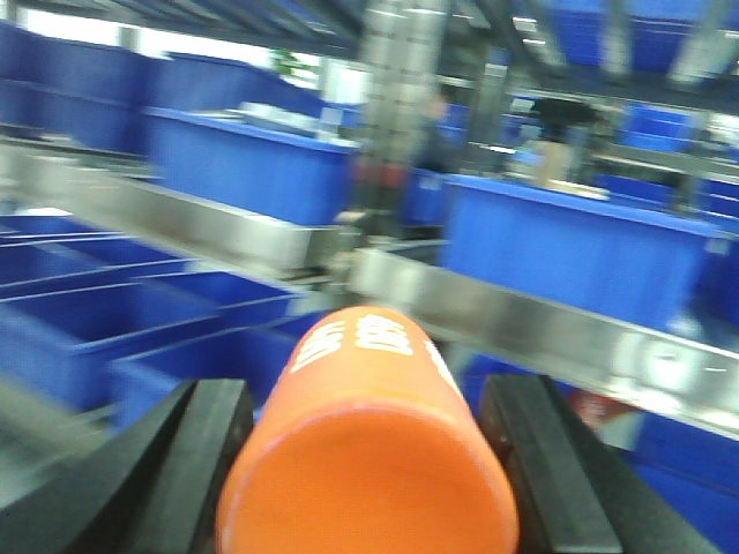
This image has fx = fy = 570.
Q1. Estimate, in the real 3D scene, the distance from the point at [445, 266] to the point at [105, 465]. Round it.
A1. roughly 33 inches

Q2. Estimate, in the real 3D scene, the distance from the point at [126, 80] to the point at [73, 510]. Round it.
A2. roughly 63 inches

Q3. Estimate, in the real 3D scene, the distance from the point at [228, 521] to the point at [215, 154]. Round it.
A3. roughly 42 inches

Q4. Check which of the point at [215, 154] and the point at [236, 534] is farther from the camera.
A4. the point at [215, 154]

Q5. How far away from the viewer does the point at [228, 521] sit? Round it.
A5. roughly 3 inches

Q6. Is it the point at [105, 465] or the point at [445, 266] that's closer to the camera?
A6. the point at [105, 465]

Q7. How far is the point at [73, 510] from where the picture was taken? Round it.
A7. roughly 3 inches

